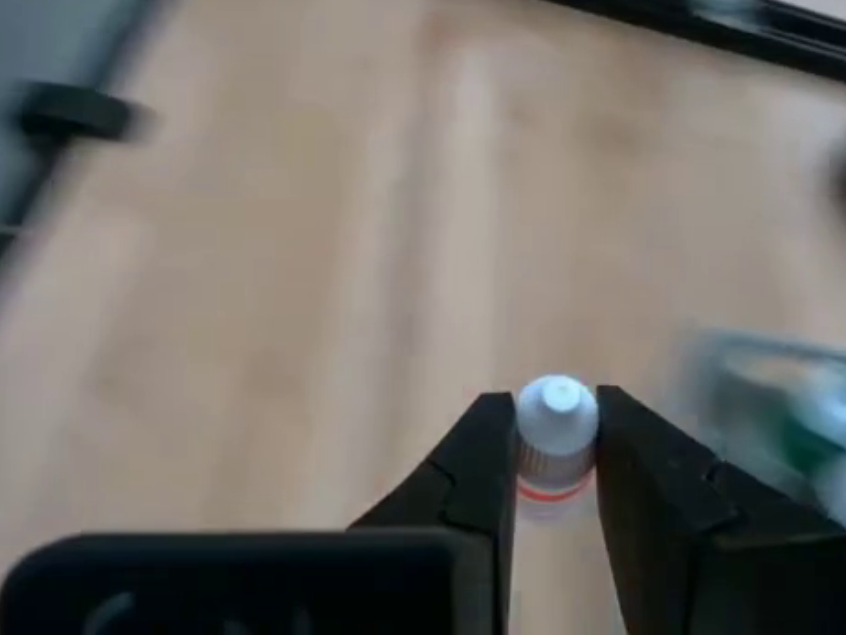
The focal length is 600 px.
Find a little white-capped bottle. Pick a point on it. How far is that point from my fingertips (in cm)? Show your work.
Where the fingertips would meet: at (552, 410), depth ~ 10.9 cm
Little white-capped bottle: at (551, 435), depth ~ 9.4 cm
Forward = object depth - fingertip depth = 9.4 - 10.9 = -1.5 cm
Right of the fingertips ~ -0.2 cm
Down from the fingertips ~ 0.1 cm
Total distance = sqrt(forward**2 + right**2 + down**2) = sqrt((-1.5)**2 + (-0.2)**2 + 0.1**2) = 1.5 cm
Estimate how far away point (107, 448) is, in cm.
23.2
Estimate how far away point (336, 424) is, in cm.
26.1
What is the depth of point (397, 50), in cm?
40.2
